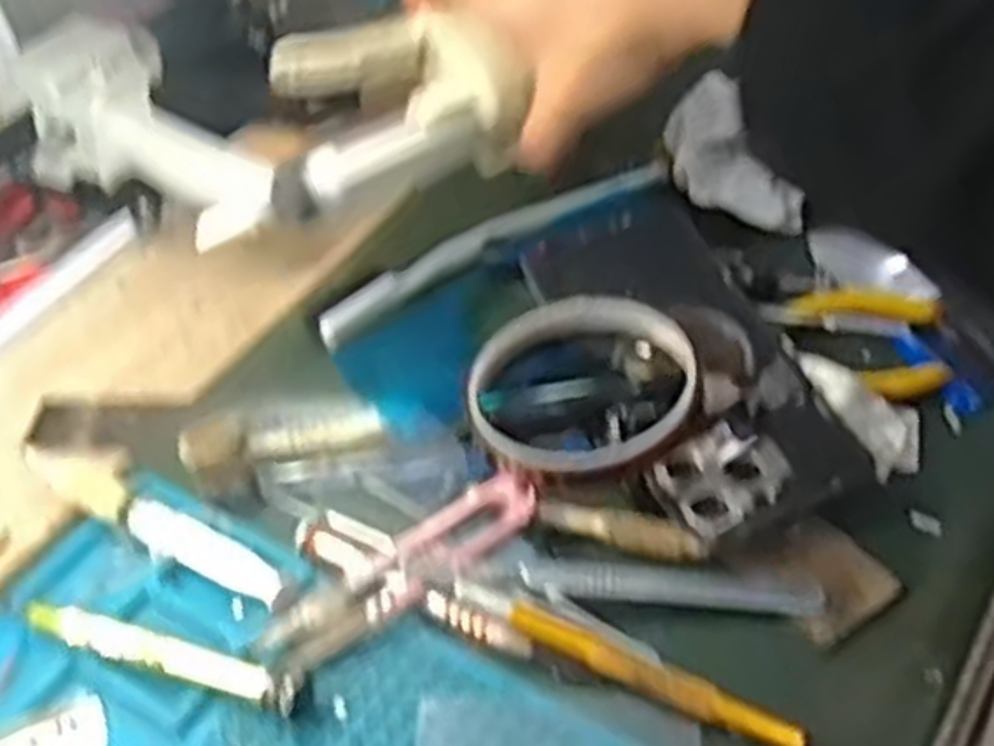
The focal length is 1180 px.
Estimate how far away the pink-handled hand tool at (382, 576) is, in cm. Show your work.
Edges: (267, 665), (537, 489)
Physical span parallel to the image plane ≈ 10.8 cm
Span in pixels = √((537 - 267)² + (665 - 489)²) = 322 px
Distance = focal length × physical span / span in pixels = 1180 × 10.8 / 322 = 39.6 cm
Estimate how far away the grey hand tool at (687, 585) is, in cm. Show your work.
Edges: (519, 577), (823, 599)
Physical span parallel to the image plane ≈ 10.1 cm
Span in pixels = √((823 - 519)² + (599 - 577)²) = 305 px
Distance = focal length × physical span / span in pixels = 1180 × 10.1 / 305 = 39.1 cm
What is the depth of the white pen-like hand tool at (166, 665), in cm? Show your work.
Edges: (25, 612), (302, 698)
Physical span parallel to the image plane ≈ 9.4 cm
Span in pixels = √((302 - 25)² + (698 - 612)²) = 290 px
Distance = focal length × physical span / span in pixels = 1180 × 9.4 / 290 = 38.2 cm
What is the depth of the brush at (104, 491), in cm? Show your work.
Edges: (30, 425), (293, 590)
Physical span parallel to the image plane ≈ 11.6 cm
Span in pixels = √((293 - 30)² + (590 - 425)²) = 310 px
Distance = focal length × physical span / span in pixels = 1180 × 11.6 / 310 = 44.2 cm
